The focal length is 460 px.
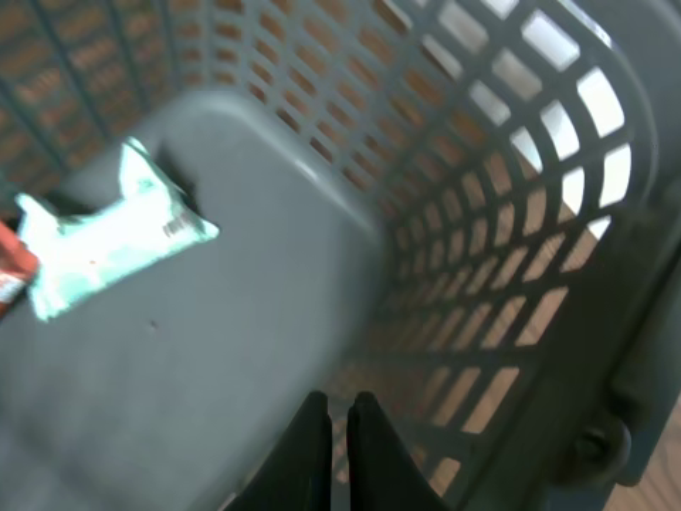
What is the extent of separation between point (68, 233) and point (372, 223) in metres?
0.219

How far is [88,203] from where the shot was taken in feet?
1.038

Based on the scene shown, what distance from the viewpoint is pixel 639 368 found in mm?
117

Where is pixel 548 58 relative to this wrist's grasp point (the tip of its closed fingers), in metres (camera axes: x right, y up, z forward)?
(0.094, 0.121, 0.109)

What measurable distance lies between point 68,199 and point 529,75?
0.294 metres

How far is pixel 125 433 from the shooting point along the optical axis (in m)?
0.304

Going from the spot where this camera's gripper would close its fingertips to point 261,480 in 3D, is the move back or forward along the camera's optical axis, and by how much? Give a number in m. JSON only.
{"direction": "back", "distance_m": 0.034}

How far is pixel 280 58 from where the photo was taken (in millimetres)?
317

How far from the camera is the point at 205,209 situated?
0.353 m

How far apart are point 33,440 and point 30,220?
0.461 ft

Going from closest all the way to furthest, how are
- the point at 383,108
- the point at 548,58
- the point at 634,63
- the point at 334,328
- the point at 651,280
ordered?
the point at 651,280, the point at 634,63, the point at 548,58, the point at 383,108, the point at 334,328

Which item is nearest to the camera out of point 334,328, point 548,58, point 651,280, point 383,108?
point 651,280

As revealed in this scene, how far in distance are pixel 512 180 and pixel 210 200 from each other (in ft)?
0.720

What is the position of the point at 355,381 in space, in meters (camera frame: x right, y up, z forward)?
(0.010, -0.088, 0.325)

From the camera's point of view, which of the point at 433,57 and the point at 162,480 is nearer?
the point at 433,57

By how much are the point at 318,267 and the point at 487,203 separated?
0.143 metres

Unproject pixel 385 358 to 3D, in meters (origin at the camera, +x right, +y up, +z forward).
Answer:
(0.031, -0.071, 0.318)

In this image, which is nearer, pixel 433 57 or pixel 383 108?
pixel 433 57

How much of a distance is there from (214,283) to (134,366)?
0.079m

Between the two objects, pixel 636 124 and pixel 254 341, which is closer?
pixel 636 124

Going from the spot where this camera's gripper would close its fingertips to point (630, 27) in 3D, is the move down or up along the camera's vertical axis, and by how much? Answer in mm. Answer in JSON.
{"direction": "up", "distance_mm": 116}

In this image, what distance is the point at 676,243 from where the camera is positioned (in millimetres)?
135

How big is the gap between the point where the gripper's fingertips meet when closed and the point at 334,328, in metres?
0.261

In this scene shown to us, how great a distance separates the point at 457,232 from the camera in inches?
12.19

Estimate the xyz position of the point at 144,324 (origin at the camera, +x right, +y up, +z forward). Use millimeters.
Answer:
(-138, -48, 322)

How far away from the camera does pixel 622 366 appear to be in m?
0.120

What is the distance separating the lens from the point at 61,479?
0.289 metres
